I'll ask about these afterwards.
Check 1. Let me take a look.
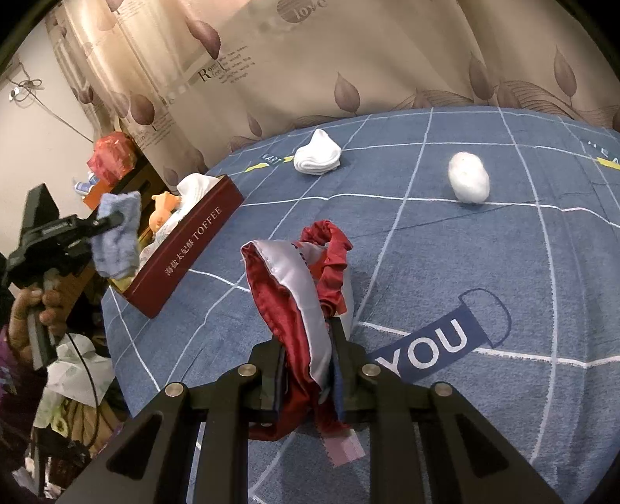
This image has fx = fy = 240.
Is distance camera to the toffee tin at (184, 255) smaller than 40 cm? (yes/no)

yes

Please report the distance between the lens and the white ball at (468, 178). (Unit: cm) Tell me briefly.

The white ball at (468, 178) sits 14.5 cm from the camera.

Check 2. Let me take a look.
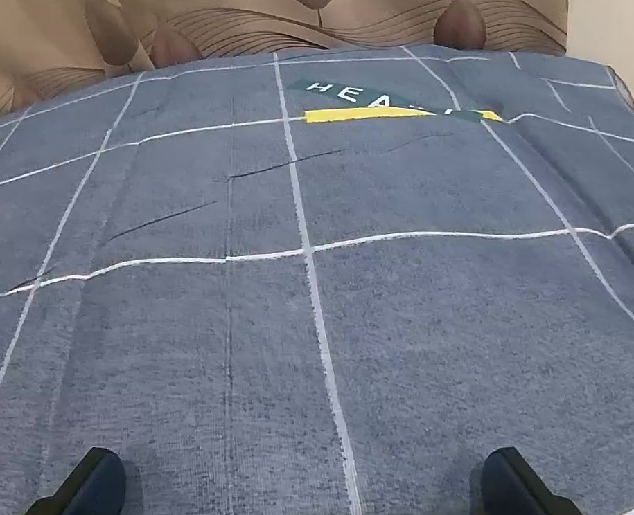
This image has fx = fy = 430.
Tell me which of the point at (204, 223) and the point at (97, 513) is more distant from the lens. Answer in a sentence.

Looking at the point at (204, 223) and the point at (97, 513), the one further back is the point at (204, 223).

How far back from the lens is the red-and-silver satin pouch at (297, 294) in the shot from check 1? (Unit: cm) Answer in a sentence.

The camera's distance to the red-and-silver satin pouch at (297, 294) in the shot from check 1 comes out to 9.3 cm.

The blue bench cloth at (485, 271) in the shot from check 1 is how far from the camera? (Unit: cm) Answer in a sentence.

The z-distance from the camera to the blue bench cloth at (485, 271) in the shot from check 1 is 12.0 cm.

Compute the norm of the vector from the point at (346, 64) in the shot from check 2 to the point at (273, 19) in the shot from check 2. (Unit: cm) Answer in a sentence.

In the real scene, the point at (346, 64) in the shot from check 2 and the point at (273, 19) in the shot from check 2 are separated by 9.5 cm, point to point.

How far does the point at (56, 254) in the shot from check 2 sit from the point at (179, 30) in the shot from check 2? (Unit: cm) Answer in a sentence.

Between the point at (179, 30) in the shot from check 2 and the point at (56, 254) in the shot from check 2, the distance is 28.1 cm.

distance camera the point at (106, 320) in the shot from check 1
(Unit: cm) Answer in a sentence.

The point at (106, 320) in the shot from check 1 has a depth from the camera of 31.8 cm.

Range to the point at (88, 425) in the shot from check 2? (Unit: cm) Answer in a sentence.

In camera coordinates, the point at (88, 425) in the shot from check 2 has a depth of 11.3 cm.

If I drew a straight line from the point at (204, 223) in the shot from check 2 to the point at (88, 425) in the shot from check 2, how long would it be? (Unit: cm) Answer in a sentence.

In the real scene, the point at (204, 223) in the shot from check 2 and the point at (88, 425) in the shot from check 2 are separated by 10.1 cm, point to point.

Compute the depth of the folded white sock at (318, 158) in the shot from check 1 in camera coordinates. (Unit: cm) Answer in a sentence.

The z-distance from the camera to the folded white sock at (318, 158) in the shot from check 1 is 29.1 cm.

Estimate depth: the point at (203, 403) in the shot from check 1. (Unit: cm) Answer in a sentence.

The depth of the point at (203, 403) in the shot from check 1 is 6.4 cm.

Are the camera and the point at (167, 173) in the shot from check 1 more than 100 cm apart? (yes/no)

no

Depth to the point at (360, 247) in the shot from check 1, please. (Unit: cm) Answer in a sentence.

The camera sees the point at (360, 247) in the shot from check 1 at a depth of 18.4 cm.

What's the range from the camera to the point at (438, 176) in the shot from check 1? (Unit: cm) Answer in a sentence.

Looking through the camera, the point at (438, 176) in the shot from check 1 is about 20.4 cm away.

